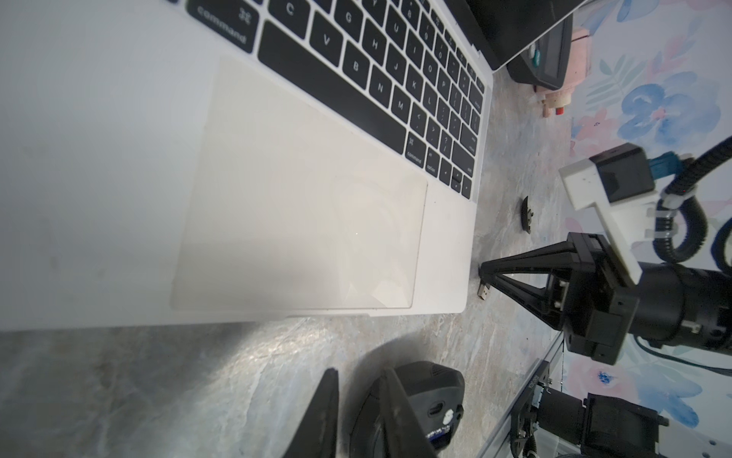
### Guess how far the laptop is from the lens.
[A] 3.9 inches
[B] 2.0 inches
[A] 3.9 inches

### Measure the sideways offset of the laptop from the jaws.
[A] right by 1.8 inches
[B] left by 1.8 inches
[B] left by 1.8 inches

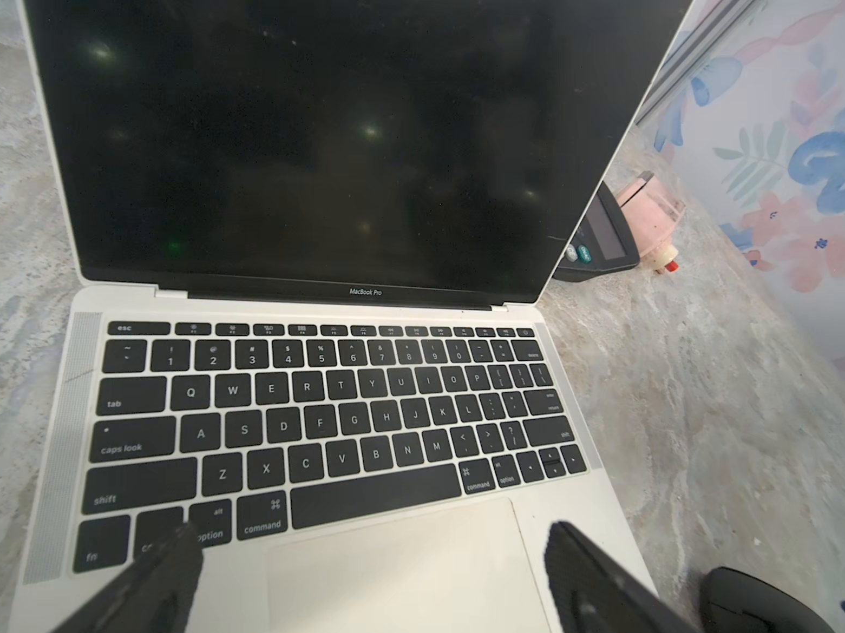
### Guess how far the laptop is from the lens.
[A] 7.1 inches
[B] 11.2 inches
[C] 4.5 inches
[A] 7.1 inches

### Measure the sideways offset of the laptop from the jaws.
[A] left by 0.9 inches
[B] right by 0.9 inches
[A] left by 0.9 inches

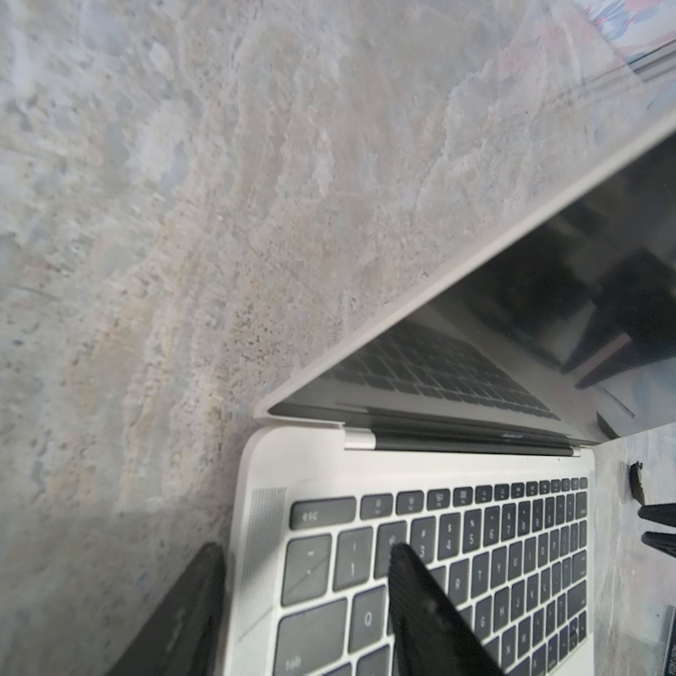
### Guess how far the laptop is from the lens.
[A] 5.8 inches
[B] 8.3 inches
[A] 5.8 inches

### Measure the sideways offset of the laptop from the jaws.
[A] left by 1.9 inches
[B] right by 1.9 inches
[B] right by 1.9 inches

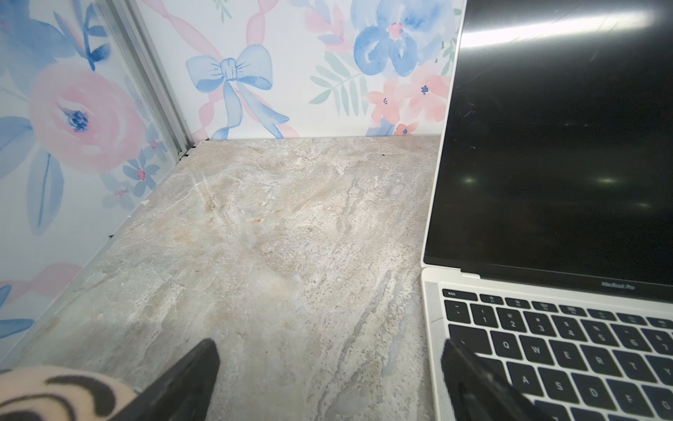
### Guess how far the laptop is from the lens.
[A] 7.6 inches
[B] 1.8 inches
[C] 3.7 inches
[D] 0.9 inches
[A] 7.6 inches

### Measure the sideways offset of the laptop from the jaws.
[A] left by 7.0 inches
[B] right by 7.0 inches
[B] right by 7.0 inches

